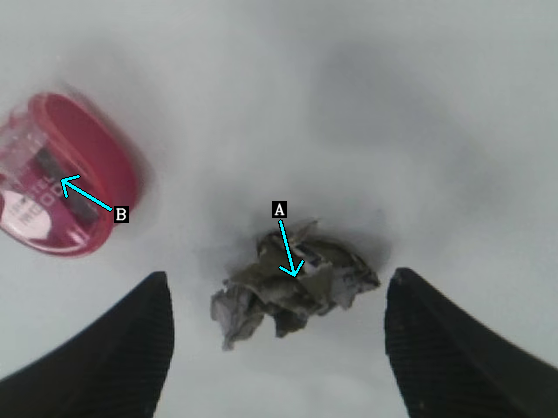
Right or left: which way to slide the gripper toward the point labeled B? left
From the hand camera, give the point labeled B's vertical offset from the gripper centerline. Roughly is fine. up by 3 centimeters
